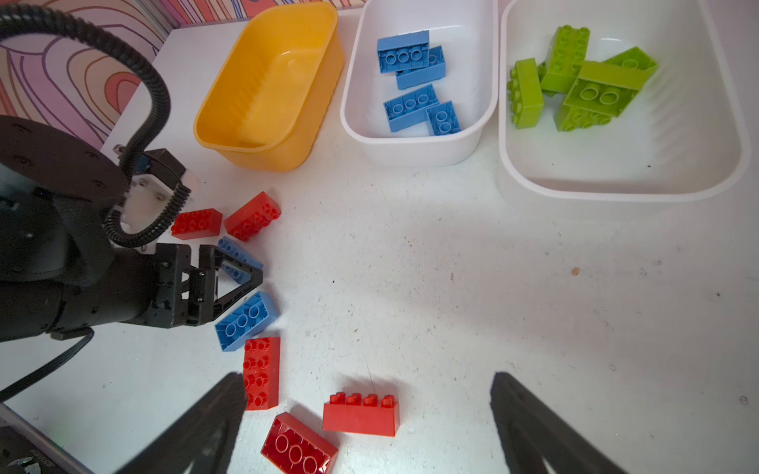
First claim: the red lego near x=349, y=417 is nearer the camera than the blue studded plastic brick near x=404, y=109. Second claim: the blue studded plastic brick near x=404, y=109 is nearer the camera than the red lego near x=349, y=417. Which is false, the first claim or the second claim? the second claim
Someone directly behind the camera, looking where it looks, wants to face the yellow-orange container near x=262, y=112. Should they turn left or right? left
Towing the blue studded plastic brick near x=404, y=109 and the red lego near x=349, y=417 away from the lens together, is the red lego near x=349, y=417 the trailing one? yes
